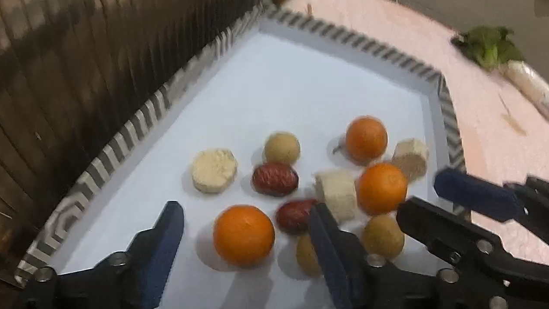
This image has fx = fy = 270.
**Question:** will need to grip the tangerine near (244, 234), how wide is it
(A) 10 mm
(B) 31 mm
(C) 17 mm
(D) 5 mm
**Answer:** B

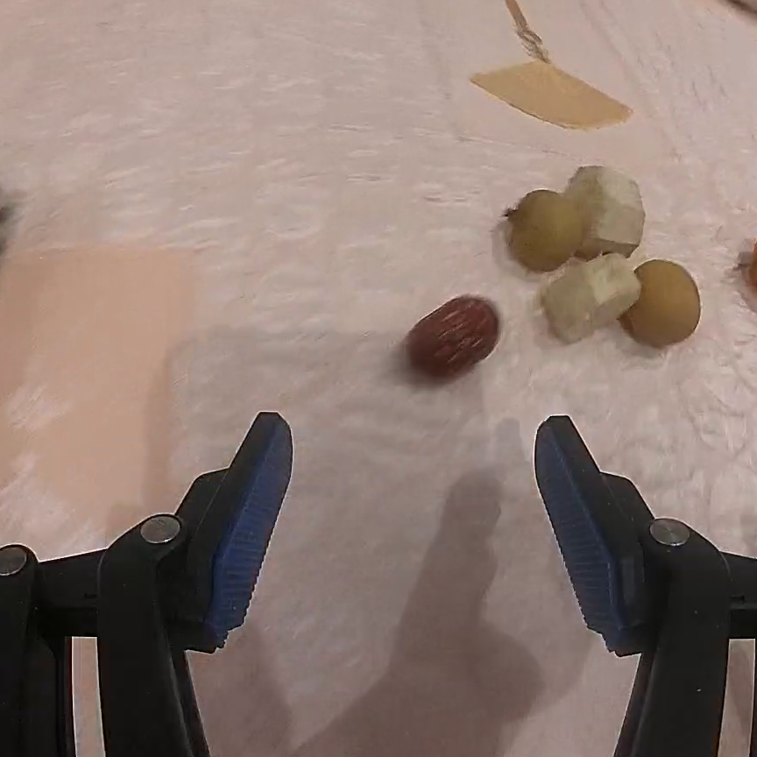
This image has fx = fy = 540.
**Question:** will need to grip the dark red date near (454, 338), how wide is it
**Answer:** 19 mm

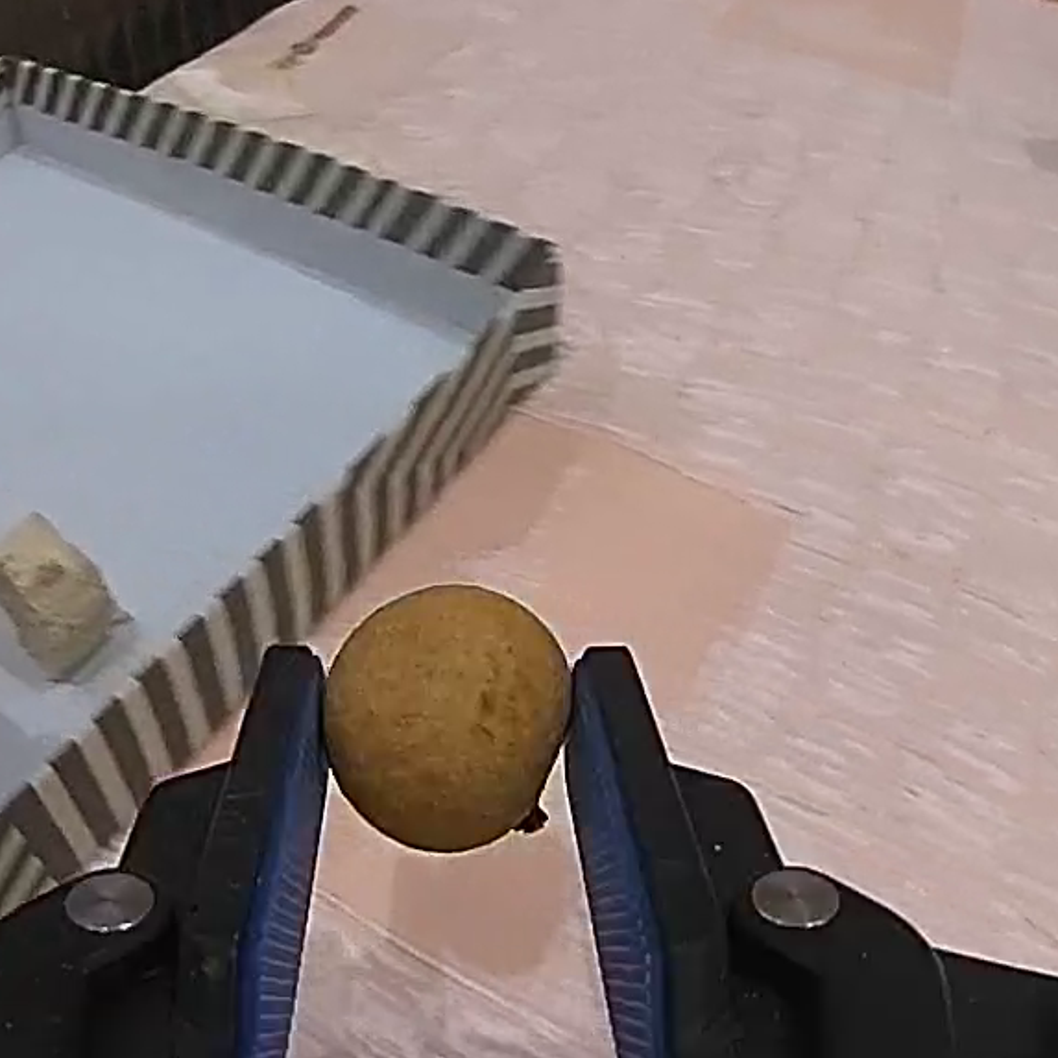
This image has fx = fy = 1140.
**Question:** will need to grip the tan round fruit near (451, 687), how wide is it
(A) 24 mm
(B) 6 mm
(C) 3 mm
(D) 12 mm
**Answer:** A

